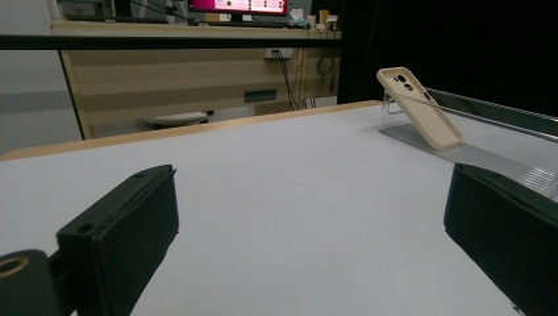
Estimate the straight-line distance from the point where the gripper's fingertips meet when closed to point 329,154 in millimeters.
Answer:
304

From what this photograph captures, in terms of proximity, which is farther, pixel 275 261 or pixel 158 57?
pixel 158 57

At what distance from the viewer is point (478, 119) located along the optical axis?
0.43 metres

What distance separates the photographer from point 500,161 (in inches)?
16.30

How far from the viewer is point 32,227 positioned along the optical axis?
242 millimetres

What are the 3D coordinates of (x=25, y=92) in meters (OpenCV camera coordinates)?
(-0.986, -0.252, 1.104)

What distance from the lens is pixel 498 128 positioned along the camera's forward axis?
1.379 feet

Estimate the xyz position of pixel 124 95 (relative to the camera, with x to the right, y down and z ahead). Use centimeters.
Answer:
(-71.4, -28.8, 131.7)

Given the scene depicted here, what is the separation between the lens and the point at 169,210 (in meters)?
0.08

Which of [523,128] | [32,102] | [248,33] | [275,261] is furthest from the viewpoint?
[248,33]

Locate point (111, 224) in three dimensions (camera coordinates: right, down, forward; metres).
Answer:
(-0.034, 0.014, 0.058)

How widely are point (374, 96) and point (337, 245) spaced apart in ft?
4.33

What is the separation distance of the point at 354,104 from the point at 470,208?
667mm

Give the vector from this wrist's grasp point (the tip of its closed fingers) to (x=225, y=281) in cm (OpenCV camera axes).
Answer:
(-4.8, 8.2, 9.1)

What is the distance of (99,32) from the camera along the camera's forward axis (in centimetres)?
114.3

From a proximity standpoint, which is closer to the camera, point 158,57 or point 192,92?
point 158,57

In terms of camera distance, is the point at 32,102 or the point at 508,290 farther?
the point at 32,102

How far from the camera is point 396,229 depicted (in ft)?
0.87

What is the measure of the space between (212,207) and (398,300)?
0.587 ft

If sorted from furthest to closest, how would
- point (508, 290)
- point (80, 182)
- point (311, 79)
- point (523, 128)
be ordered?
point (311, 79), point (523, 128), point (80, 182), point (508, 290)

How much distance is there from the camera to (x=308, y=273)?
213 millimetres

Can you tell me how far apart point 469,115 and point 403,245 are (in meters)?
0.31

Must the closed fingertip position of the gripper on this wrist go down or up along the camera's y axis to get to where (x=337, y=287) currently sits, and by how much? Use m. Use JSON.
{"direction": "down", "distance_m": 0.086}

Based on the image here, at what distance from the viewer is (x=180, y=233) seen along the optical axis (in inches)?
9.66

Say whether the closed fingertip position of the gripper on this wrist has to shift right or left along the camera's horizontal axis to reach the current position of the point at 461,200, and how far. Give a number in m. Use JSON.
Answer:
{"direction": "right", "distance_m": 0.045}

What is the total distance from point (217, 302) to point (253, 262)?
0.136 ft

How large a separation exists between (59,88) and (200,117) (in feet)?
3.47
